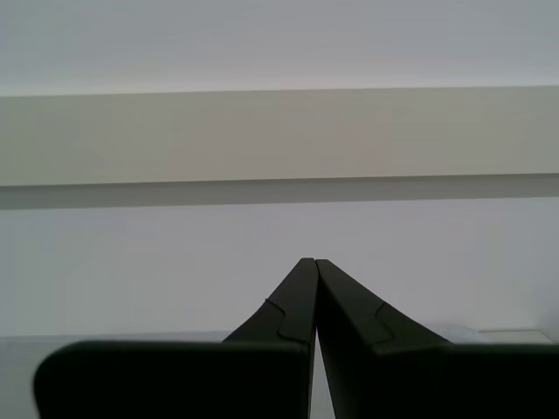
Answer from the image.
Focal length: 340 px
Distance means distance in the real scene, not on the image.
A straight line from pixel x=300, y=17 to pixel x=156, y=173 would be 0.264 metres long.
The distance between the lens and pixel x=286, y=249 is 0.523 metres.
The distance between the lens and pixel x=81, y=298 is 0.547 metres.
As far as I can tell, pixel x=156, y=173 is 0.439 metres from the camera.
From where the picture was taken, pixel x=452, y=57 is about 0.419 metres away.
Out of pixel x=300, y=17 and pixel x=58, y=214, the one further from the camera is pixel x=58, y=214.
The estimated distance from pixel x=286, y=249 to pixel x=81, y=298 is 0.344 metres.
